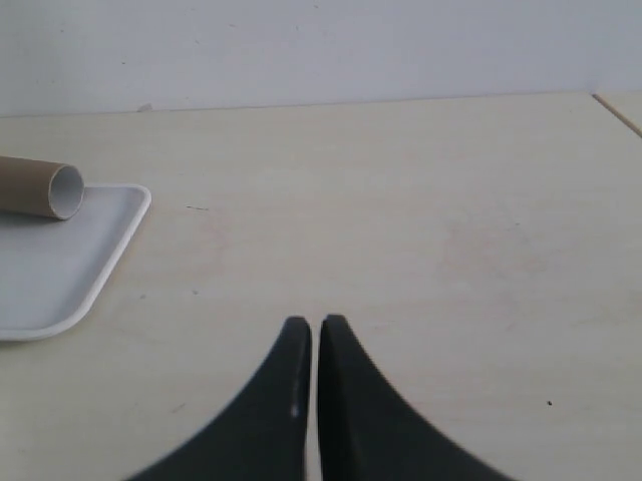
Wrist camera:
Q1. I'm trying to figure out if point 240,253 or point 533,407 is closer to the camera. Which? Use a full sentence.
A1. Weighing point 240,253 against point 533,407 for camera distance, the nearer is point 533,407.

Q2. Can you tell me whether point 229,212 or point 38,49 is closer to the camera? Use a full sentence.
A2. Measured from the camera, the closer of point 229,212 and point 38,49 is point 229,212.

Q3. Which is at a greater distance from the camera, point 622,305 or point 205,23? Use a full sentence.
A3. Of the two, point 622,305 and point 205,23, the farther is point 205,23.

